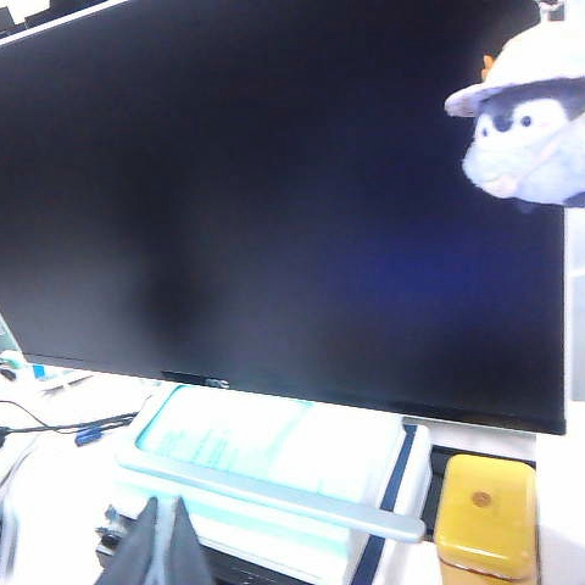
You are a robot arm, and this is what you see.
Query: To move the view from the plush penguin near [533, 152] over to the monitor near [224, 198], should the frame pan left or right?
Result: left
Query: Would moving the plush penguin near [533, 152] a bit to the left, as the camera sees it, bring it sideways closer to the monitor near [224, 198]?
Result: yes
